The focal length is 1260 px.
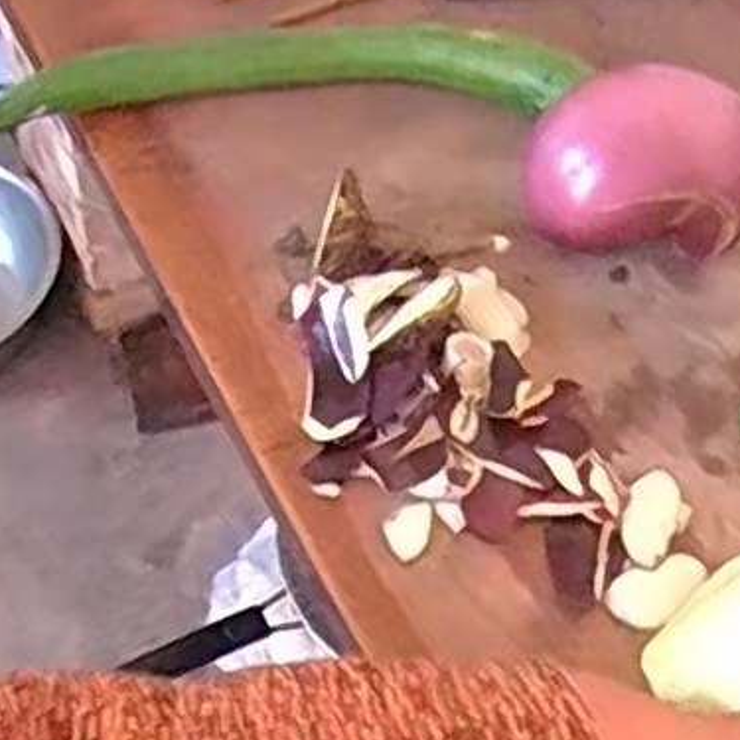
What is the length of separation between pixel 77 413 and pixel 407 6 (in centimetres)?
68.3

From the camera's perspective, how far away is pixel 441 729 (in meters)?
0.33

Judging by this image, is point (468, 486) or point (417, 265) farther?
point (417, 265)

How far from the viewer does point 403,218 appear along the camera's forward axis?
23.99 inches

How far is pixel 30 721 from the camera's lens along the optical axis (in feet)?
1.05

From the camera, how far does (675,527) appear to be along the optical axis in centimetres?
50.5

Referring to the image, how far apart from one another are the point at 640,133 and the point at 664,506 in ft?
0.54

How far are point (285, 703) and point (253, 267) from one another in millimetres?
302

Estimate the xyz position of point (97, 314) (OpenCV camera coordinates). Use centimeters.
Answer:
(-28.1, -5.7, 130.1)

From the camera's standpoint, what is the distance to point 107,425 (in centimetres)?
126.7

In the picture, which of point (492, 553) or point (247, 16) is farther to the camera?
point (247, 16)

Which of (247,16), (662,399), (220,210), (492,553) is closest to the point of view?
(492,553)

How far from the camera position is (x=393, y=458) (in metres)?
0.52

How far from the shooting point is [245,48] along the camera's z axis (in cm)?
66.2

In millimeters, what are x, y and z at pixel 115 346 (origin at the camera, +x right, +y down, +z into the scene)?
(-265, -25, 1314)

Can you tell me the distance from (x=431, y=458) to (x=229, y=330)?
11.6cm

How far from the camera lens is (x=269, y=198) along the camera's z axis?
0.62 meters

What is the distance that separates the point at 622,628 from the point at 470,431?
0.10m

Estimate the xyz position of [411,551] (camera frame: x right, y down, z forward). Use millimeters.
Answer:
(16, 72, 502)

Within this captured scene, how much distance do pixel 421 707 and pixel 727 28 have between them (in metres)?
0.54

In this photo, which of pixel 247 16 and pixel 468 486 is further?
pixel 247 16

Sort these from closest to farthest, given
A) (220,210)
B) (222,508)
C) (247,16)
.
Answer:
1. (220,210)
2. (247,16)
3. (222,508)

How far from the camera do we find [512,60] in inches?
25.00
